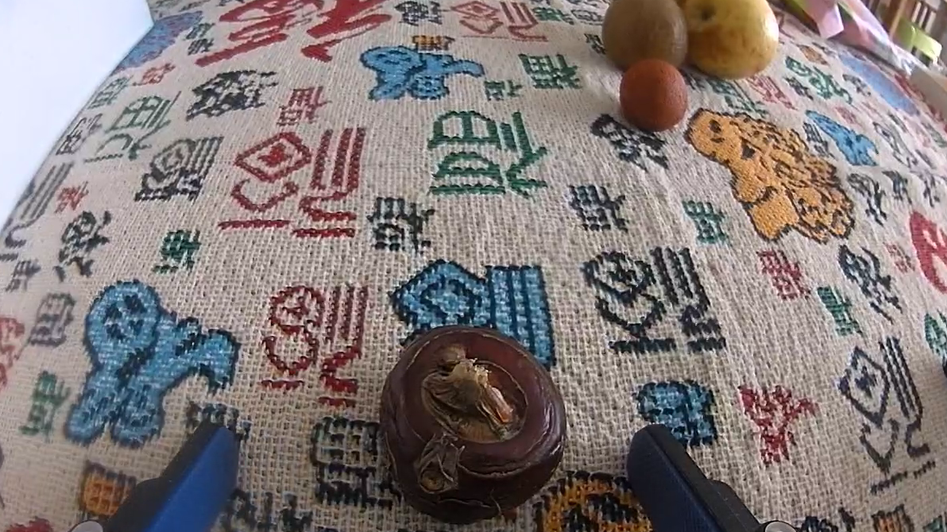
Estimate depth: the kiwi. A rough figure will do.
20 centimeters
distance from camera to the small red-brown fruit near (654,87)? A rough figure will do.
17 centimeters
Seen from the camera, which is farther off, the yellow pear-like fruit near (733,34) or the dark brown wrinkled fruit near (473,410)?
the yellow pear-like fruit
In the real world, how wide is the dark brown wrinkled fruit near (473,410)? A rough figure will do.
4 centimeters
